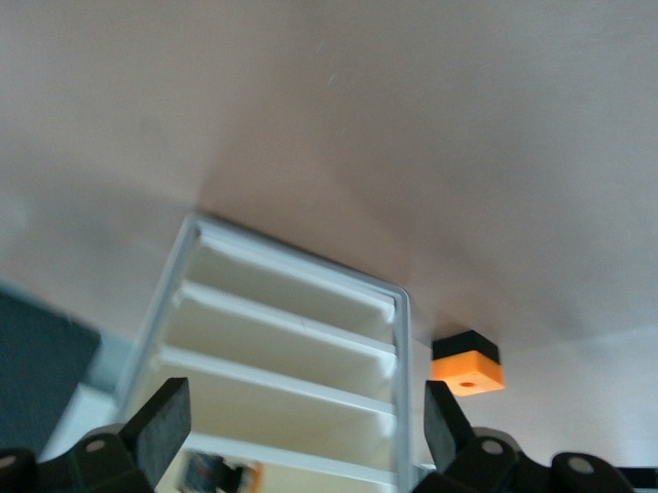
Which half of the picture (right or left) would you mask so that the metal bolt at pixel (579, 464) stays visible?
left
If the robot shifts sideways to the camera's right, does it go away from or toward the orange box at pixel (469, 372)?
toward
